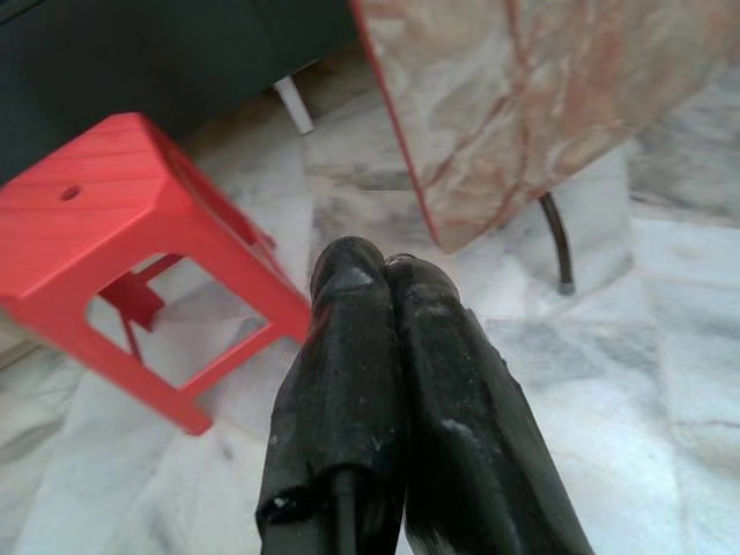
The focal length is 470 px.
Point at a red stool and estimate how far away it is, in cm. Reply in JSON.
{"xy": [115, 220], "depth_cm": 58.7}
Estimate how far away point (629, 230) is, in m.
0.853
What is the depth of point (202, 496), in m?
0.813
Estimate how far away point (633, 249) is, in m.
0.833
